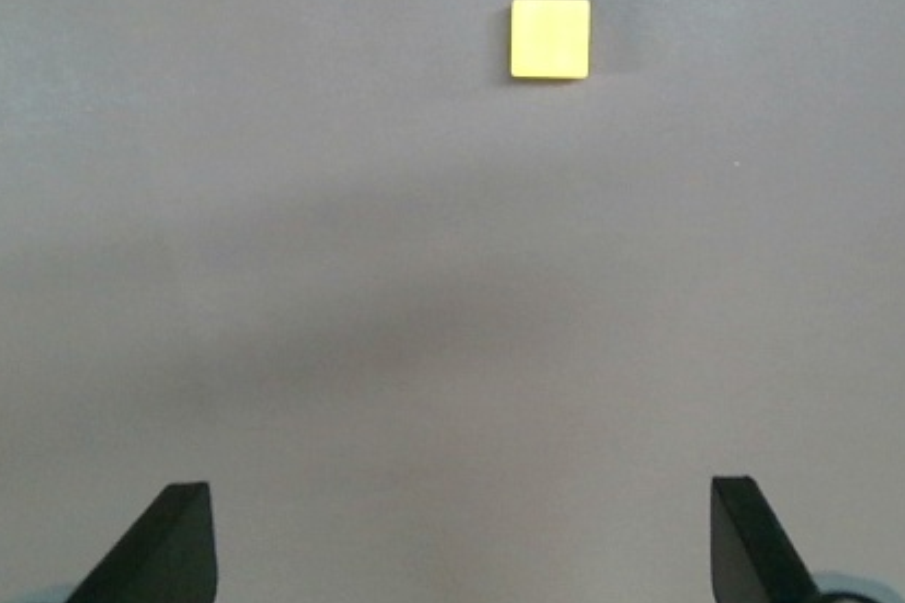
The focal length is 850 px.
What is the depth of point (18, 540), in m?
0.646
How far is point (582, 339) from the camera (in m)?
0.614
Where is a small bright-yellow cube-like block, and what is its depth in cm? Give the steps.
Position in the image: (549, 29)
Edges: (512, 39), (589, 39)
Apparent span = 589 - 512 = 77 px
Actual span ≈ 5.0 cm
Distance = focal length * actual span / apparent span = 850 * 5.0 / 77 = 55.2 cm
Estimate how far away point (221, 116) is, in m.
0.595
